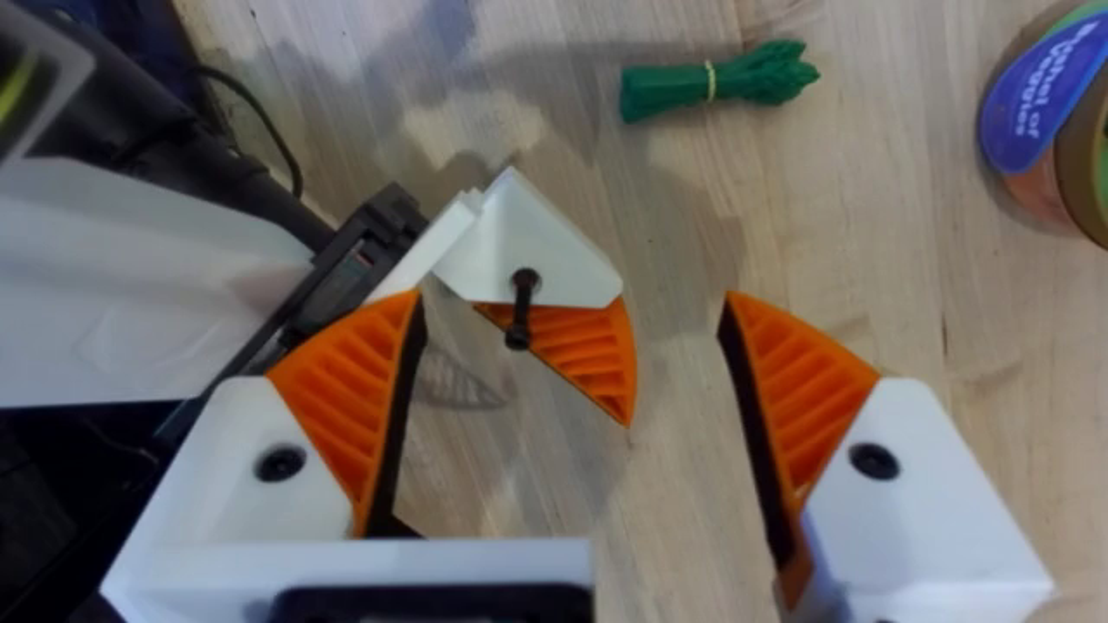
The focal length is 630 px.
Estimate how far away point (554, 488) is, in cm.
44.4
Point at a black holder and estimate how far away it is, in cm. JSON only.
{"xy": [355, 260], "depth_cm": 18.6}
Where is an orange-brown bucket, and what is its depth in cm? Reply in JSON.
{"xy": [1048, 122], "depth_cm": 29.5}
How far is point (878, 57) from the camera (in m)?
0.35
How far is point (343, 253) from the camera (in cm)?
18.5
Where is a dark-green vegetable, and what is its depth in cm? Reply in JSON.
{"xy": [719, 83], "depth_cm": 33.3}
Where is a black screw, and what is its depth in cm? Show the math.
Pixel: (520, 303)
Opposite edges: (517, 350), (526, 269)
Span in the image = sqrt((526 - 517)**2 + (350 - 269)**2) = 81 px
Physical span ~ 2.7 cm
Depth = focal length * physical span / span in the image = 630 * 2.7 / 81 = 21.0 cm
